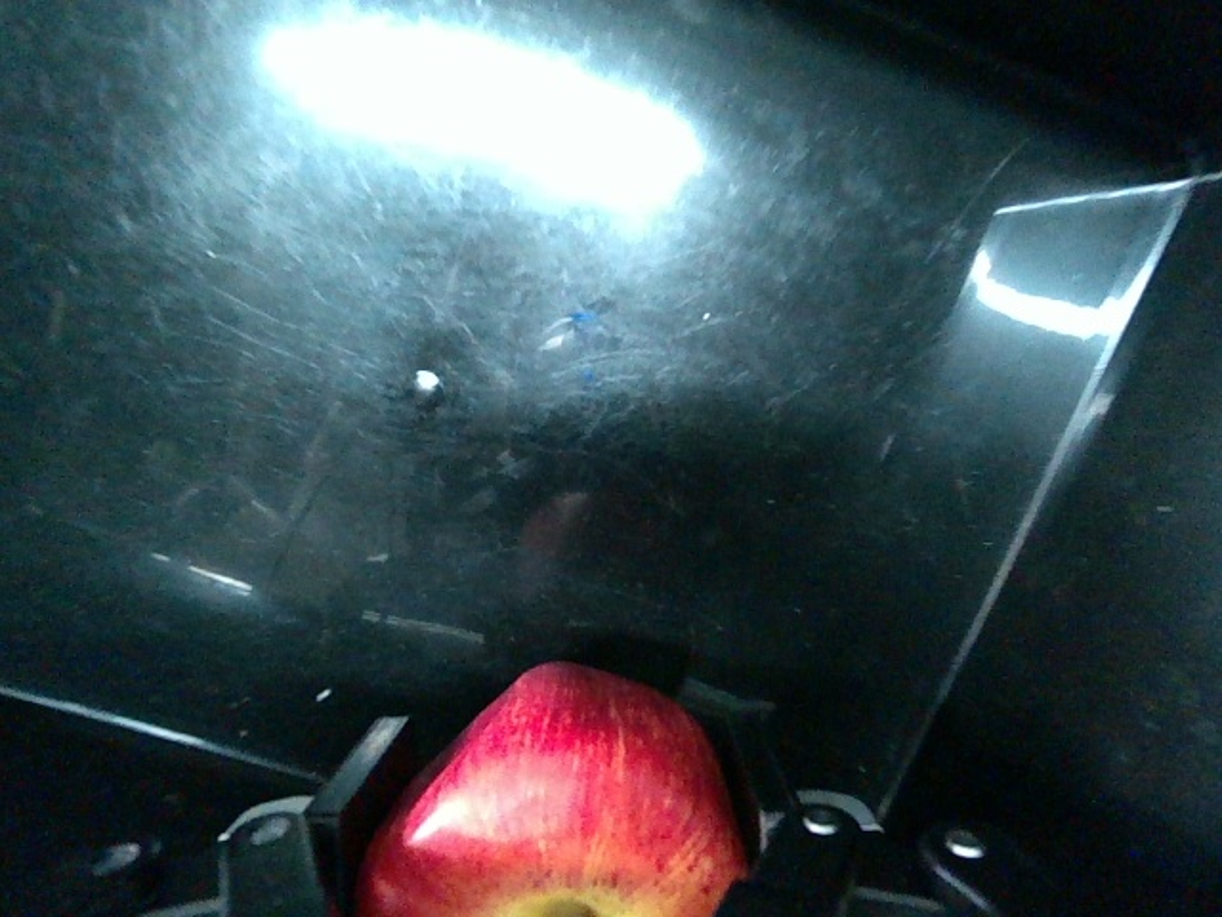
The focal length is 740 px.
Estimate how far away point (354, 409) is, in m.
0.172
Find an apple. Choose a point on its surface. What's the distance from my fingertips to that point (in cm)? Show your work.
Where the fingertips would meet: pixel (570, 746), depth ~ 16.4 cm
Apple: pixel (579, 803), depth ~ 11.7 cm
Ahead = object depth - fingertip depth = 11.7 - 16.4 = -4.7 cm
Right of the fingertips ~ 0.4 cm
Down from the fingertips ~ -0.9 cm
Total distance = sqrt(ahead**2 + right**2 + down**2) = sqrt((-4.7)**2 + 0.4**2 + (-0.9)**2) = 4.8 cm
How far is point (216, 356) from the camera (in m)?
0.168
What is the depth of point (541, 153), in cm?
15.9
